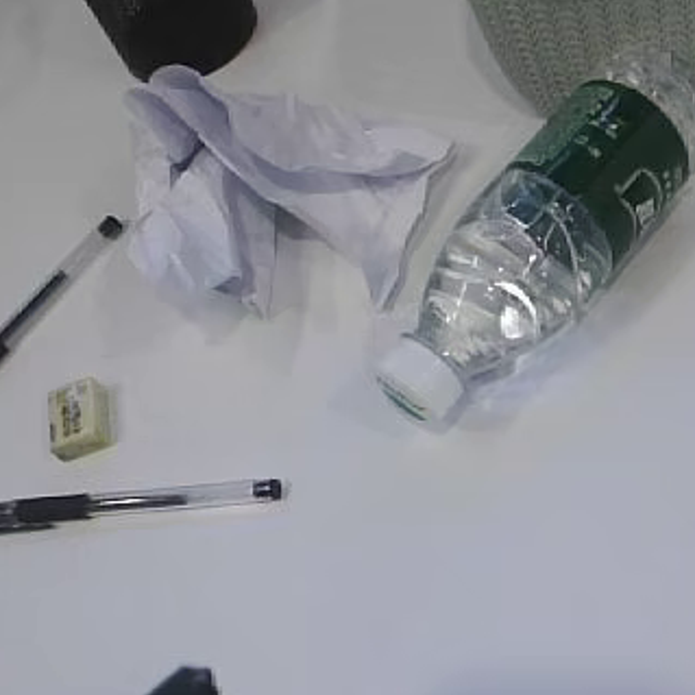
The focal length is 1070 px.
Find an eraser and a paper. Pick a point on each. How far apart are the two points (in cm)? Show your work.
Eraser: at (75, 417), depth ≈ 46.1 cm
Paper: at (273, 186), depth ≈ 46.3 cm
Gap across the image ≈ 13.1 cm
Depth gap = 46.3 − 46.1 = 0.2 cm
Total distance = √(gap across the image² + depth gap²) = √(13.1² + 0.2²) = 13.1 cm
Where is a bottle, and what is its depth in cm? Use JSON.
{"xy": [543, 240], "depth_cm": 40.0}
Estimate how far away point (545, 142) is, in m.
0.41
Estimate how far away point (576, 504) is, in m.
0.40
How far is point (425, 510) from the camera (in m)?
0.41
